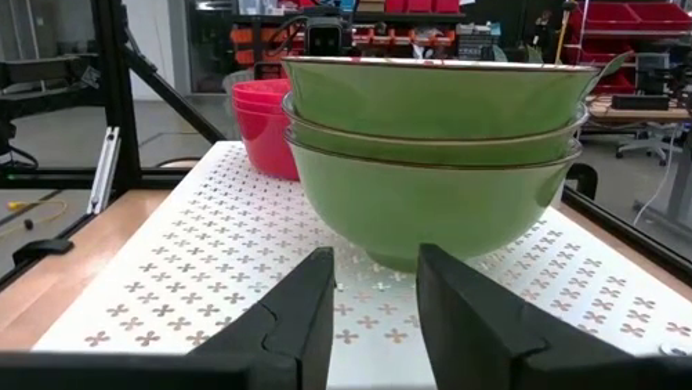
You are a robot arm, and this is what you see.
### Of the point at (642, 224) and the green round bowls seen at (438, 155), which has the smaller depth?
The green round bowls seen at (438, 155) is in front.

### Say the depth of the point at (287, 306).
It's roughly 7.2 cm from the lens.

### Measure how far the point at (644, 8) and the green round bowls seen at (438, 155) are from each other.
My estimate is 526.6 cm.

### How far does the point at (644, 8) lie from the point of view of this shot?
Depth: 427.4 cm.

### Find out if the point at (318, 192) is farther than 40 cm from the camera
no

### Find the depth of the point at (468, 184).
That's 16.6 cm.

